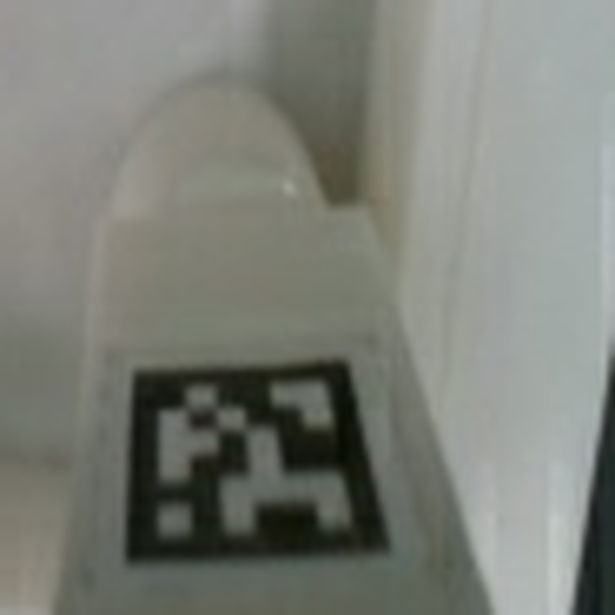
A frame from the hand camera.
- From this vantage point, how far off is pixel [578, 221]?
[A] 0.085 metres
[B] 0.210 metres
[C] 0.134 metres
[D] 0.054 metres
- C
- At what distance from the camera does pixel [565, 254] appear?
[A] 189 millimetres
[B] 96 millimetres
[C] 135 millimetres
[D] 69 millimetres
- C
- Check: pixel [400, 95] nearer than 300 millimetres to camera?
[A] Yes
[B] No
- A
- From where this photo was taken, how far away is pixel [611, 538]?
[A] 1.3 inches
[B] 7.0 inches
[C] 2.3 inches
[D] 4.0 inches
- B
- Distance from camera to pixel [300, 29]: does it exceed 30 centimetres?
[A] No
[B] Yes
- A
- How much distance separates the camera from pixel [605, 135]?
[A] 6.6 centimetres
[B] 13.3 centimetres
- B
